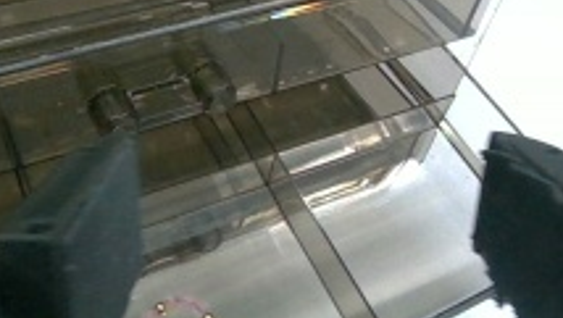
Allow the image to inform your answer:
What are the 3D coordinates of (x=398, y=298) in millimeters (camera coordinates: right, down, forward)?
(43, 51, 211)

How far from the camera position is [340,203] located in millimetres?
232

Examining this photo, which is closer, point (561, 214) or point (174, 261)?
point (561, 214)

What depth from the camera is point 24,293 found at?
70 millimetres

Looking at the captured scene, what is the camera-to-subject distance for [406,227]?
231 mm

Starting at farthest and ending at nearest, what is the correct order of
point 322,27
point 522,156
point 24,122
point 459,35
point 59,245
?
point 459,35, point 322,27, point 24,122, point 522,156, point 59,245

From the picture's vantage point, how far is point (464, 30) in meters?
0.19

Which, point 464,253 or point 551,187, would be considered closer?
point 551,187

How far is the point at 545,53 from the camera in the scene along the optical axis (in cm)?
31.6

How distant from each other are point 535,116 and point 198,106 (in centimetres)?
20.2

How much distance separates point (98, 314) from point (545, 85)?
0.28 meters

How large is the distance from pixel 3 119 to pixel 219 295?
4.07 inches

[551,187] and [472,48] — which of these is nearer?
[551,187]

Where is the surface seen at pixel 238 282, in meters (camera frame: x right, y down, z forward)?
(-0.016, 0.044, 0.206)

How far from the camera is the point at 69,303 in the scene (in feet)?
0.23

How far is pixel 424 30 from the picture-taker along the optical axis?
0.18 meters

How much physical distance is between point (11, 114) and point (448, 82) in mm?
145

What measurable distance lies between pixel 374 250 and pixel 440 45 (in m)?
0.08

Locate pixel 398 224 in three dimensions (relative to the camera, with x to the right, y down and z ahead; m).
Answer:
(0.047, 0.026, 0.231)

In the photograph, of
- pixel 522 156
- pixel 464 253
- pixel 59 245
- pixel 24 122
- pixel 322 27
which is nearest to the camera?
pixel 59 245

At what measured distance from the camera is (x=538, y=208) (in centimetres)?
8.7

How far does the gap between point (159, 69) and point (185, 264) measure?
0.09m

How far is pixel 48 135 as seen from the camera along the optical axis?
0.442 feet
